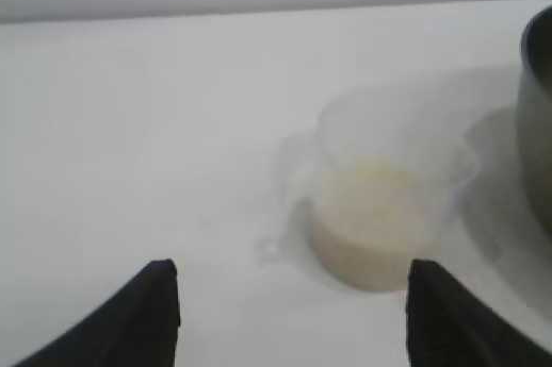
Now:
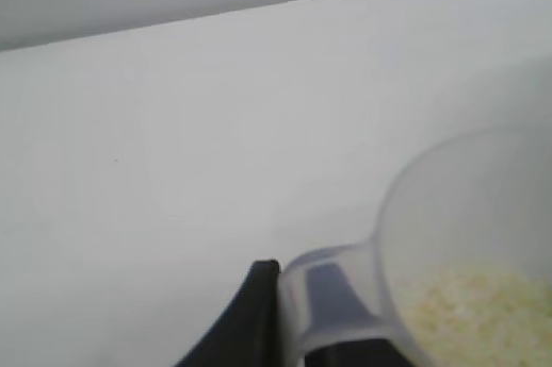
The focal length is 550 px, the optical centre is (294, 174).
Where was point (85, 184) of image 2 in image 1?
[165, 103]
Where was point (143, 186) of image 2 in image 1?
[201, 109]
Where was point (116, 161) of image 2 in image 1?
[184, 92]
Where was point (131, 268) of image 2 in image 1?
[194, 151]
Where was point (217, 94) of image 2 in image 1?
[251, 61]
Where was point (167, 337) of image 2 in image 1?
[214, 186]
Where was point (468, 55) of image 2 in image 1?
[423, 59]
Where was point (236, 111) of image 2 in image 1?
[262, 73]
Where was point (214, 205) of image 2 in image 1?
[244, 126]
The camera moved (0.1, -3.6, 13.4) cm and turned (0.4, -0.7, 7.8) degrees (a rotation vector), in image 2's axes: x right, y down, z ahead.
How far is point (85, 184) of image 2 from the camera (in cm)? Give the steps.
Match in image 1: (165, 103)
Lens distortion: small
With the camera's turn undone = (165, 103) rotated by (-0.4, 0.7, -7.8) degrees = (164, 125)
Disparity in x = 164 − 85 = 79 px
Pixels from centre = 164 − 294 = -130 px
Depth = (focal length × move right − pixels from centre × move ahead) ÷ disparity = (550 × 0.1 − (-130) × 13.4) ÷ 79 = (55 − (-1742)) ÷ 79 = 1797 ÷ 79 = 22.7 cm
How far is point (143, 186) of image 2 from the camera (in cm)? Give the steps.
Match in image 1: (201, 109)
Lens distortion: small
With the camera's turn undone = (201, 109) rotated by (-0.4, 0.7, -7.8) degrees = (200, 126)
Disparity in y = 126 − 186 = -60 px
Pixels from centre = 126 − 174 = -48 px
Depth = (focal length × move down − pixels from centre × move ahead) ÷ disparity = (550 × (-3.6) − (-48) × 13.4) ÷ (-60) = (-1980 − (-643.2)) ÷ (-60) = -1336.8 ÷ (-60) = 22.3 cm
